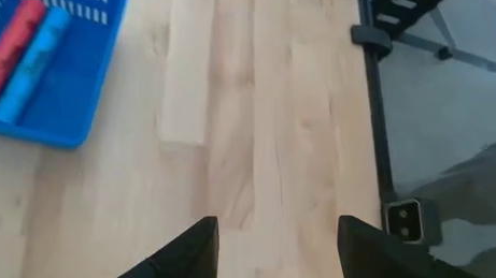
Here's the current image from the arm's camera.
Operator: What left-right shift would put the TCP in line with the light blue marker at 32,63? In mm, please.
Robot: 189 millimetres to the left
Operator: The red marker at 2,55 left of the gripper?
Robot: yes
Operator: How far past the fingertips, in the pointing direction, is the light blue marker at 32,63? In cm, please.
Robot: 20.0 centimetres
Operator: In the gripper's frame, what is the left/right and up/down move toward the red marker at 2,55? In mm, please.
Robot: 209 millimetres to the left and 51 millimetres up
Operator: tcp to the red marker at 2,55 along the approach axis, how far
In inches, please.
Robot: 7.7 inches
